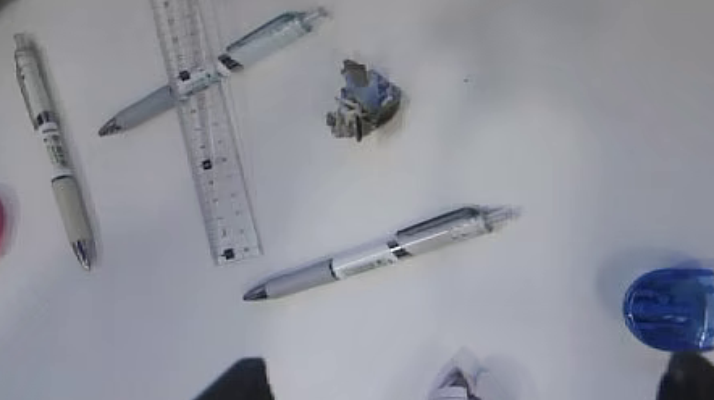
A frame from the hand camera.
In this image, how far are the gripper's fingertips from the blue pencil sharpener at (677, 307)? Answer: 237 mm
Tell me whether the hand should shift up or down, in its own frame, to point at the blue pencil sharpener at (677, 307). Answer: down
